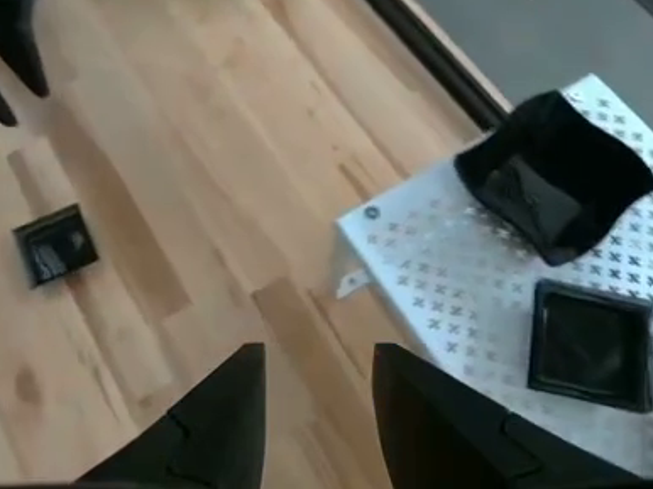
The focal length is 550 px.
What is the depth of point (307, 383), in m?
0.452
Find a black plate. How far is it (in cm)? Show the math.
Location: (592, 325)
Endpoints: (534, 334), (650, 357)
Size in pixels = √((650 - 534)² + (357 - 334)²) = 118 px
Physical size ≈ 6.3 cm
Distance = focal length · physical size / size in pixels = 550 · 6.3 / 118 = 29.4 cm
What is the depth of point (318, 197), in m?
0.512
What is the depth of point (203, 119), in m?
0.546
